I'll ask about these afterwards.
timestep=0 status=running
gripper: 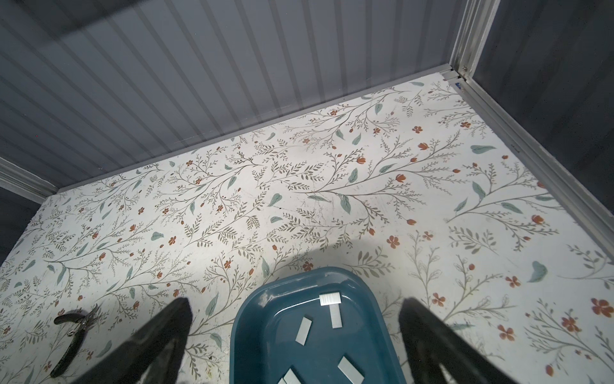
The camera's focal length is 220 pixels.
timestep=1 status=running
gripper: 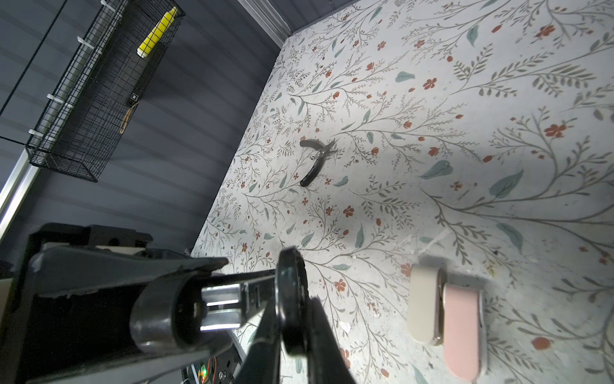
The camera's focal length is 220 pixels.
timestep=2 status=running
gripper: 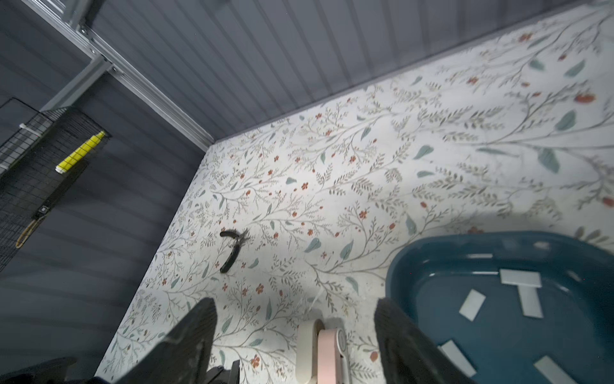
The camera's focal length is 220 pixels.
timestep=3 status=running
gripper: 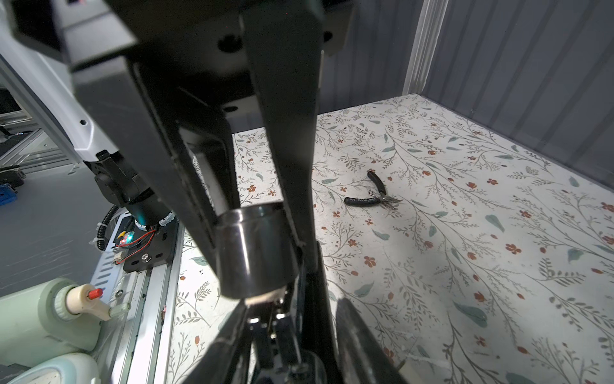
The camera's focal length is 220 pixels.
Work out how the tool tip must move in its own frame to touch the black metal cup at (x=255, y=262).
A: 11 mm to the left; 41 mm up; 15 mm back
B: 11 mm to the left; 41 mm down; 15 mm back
A
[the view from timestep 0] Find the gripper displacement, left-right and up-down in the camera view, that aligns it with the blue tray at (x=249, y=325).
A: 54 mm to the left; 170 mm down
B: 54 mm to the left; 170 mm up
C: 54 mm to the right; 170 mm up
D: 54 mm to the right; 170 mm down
A
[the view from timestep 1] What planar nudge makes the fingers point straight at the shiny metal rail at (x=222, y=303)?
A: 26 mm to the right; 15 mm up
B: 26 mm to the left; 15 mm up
B
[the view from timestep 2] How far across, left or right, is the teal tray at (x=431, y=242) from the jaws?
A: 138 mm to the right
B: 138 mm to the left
A
